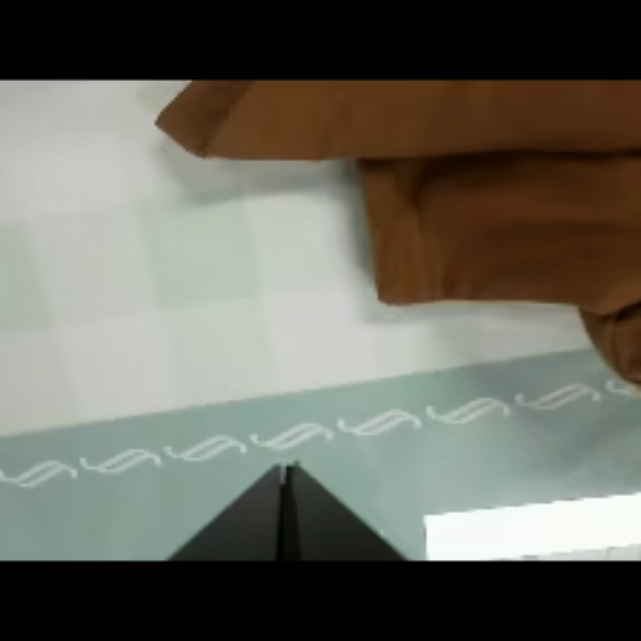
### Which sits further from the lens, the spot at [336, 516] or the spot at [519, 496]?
spot at [519, 496]

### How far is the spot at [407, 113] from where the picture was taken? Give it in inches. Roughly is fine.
9

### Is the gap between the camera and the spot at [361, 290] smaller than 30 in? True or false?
true

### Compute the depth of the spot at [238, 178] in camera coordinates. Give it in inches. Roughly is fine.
10

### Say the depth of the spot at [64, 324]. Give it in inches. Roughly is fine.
11

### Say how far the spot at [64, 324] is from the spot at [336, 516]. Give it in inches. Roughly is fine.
6

